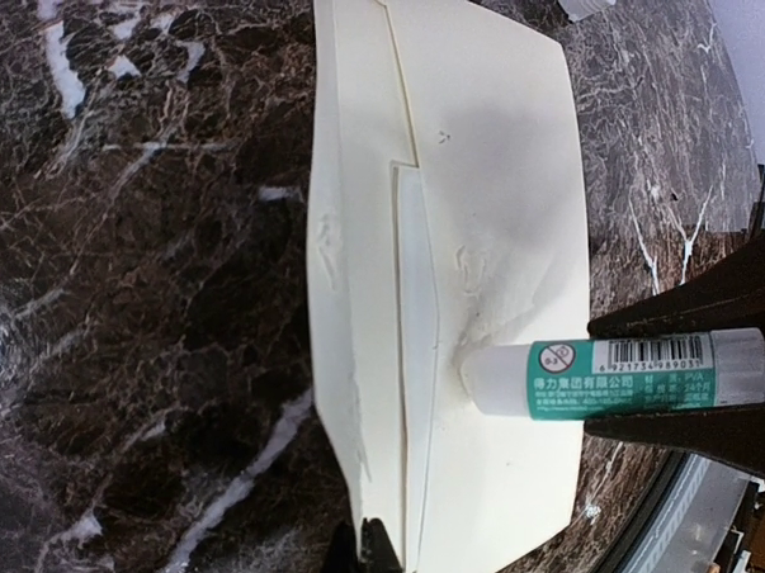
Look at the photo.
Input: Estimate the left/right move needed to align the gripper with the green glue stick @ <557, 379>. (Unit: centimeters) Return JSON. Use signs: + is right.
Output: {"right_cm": 5.0}
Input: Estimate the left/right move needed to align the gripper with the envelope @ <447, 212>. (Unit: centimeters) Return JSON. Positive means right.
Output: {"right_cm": 2.6}
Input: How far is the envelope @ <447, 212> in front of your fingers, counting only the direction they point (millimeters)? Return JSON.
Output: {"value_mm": 62}
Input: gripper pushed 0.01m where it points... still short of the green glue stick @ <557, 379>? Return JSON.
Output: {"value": true}
